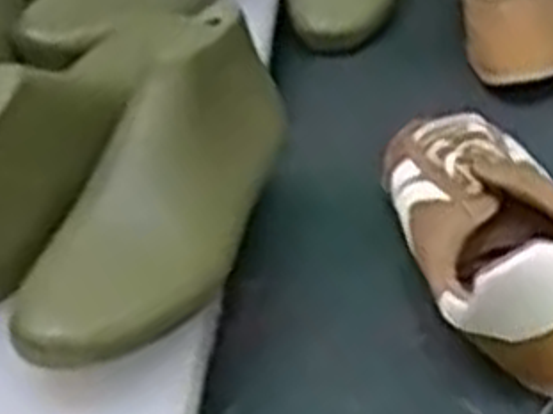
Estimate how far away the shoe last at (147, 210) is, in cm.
71.2
